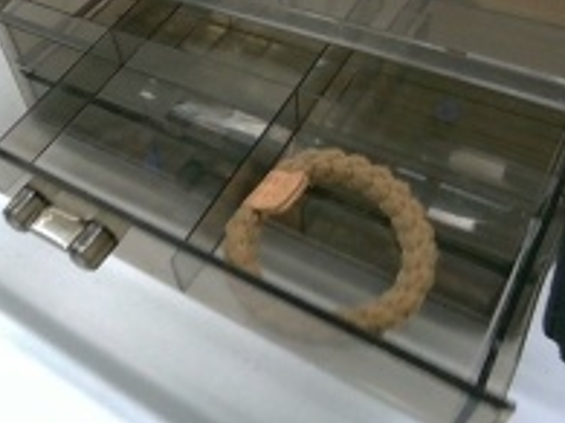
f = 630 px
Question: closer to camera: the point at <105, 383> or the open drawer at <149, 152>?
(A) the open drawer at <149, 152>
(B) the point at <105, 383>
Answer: (B) the point at <105, 383>

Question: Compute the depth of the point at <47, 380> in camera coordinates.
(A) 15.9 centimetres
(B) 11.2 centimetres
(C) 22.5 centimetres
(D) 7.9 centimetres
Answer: (C) 22.5 centimetres

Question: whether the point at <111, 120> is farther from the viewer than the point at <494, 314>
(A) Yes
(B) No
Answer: (A) Yes

